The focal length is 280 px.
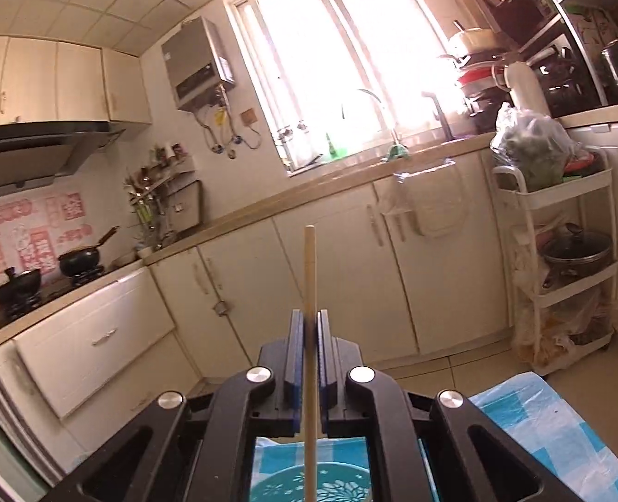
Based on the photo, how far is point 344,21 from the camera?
1238 mm

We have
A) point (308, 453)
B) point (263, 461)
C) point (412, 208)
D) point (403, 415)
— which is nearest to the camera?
point (403, 415)

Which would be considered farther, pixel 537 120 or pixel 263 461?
pixel 537 120

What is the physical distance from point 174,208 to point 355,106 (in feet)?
3.94

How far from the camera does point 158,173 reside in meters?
1.57

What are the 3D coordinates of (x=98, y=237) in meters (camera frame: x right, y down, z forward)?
(-1.376, -0.086, 1.486)

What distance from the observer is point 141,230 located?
1.66m

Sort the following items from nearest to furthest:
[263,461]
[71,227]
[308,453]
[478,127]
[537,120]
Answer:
[308,453] → [263,461] → [537,120] → [478,127] → [71,227]

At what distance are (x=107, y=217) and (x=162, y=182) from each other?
531mm

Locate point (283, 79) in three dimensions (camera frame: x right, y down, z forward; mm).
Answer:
(-148, -996, 1433)

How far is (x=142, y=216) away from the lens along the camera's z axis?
162.2 centimetres

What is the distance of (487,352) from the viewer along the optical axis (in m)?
0.88

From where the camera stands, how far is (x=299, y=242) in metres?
0.99

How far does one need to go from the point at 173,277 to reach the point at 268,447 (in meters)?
1.01

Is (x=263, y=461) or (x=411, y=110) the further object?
(x=411, y=110)

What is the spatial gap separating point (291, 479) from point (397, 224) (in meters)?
0.80

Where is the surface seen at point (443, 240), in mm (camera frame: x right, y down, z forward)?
(432, -33, 843)

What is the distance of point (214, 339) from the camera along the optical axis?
1.24 m

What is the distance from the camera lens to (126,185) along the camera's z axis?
1633mm

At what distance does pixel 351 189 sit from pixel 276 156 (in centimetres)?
73.7

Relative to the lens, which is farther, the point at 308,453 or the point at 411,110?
the point at 411,110

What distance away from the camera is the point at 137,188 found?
5.268 ft

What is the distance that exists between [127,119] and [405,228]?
5.682ft
